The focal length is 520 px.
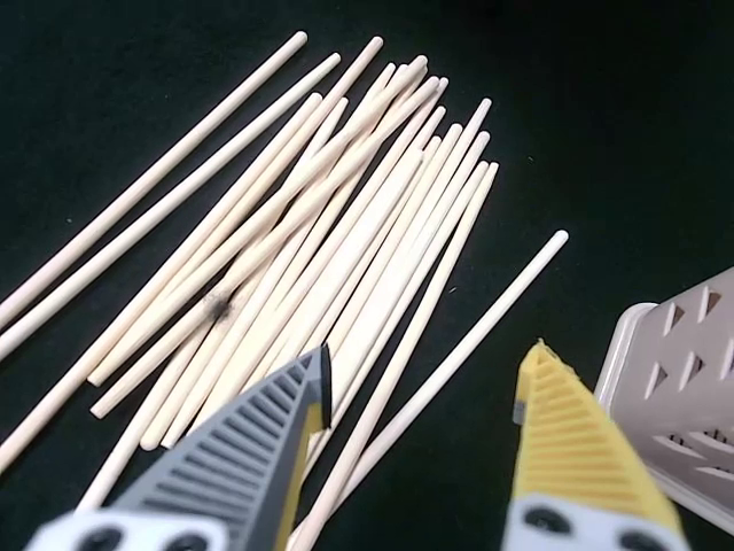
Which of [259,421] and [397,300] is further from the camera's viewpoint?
[397,300]

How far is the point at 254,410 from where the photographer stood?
10.0cm

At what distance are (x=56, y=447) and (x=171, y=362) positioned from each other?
0.04 m

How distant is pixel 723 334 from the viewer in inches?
6.12

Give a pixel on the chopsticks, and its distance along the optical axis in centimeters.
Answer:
[298, 240], 20.5 centimeters

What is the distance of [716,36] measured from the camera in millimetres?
303

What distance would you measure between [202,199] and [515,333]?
135 millimetres

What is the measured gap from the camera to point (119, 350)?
0.578 ft

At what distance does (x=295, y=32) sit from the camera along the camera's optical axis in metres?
0.24

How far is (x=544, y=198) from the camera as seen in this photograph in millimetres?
235

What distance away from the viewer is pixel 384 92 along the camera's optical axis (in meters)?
0.23

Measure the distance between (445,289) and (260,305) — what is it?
7.3 cm

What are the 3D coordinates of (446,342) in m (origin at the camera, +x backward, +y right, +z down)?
(-0.202, 0.036, 0.029)

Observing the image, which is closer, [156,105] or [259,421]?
[259,421]

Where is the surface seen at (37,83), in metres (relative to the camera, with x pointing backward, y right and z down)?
(-0.210, -0.127, -0.074)

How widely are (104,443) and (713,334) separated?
19.4cm

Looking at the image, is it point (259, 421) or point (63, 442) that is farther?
point (63, 442)

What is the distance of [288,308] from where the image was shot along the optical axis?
0.19m
